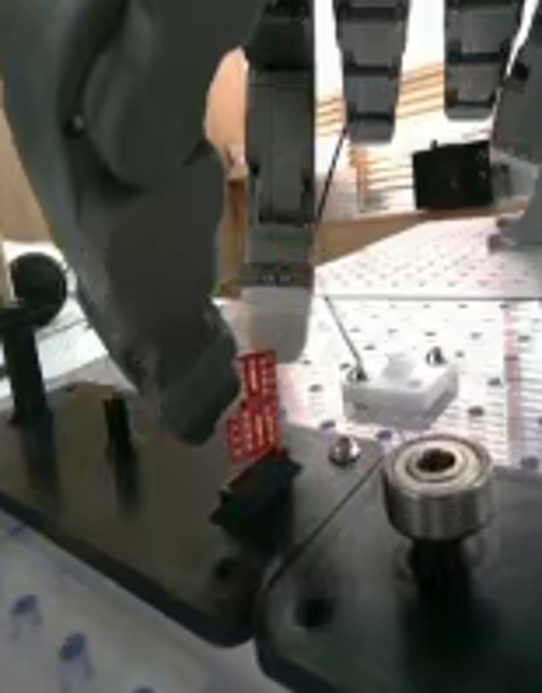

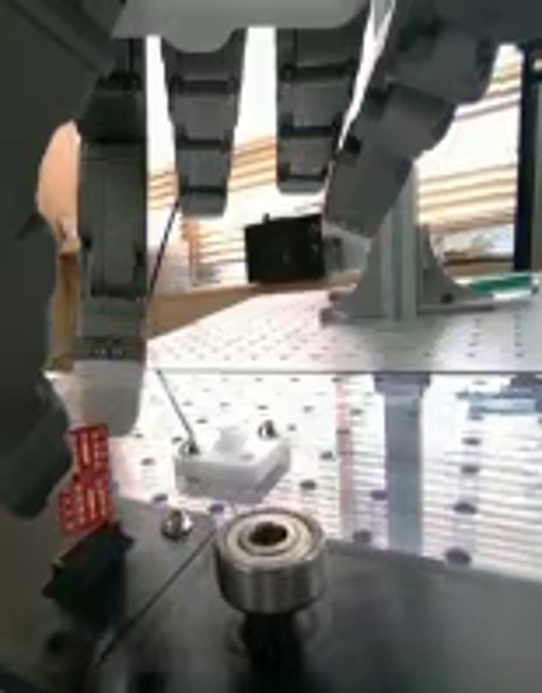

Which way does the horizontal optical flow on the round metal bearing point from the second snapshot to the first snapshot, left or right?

Right

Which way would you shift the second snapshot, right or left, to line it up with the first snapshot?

Right

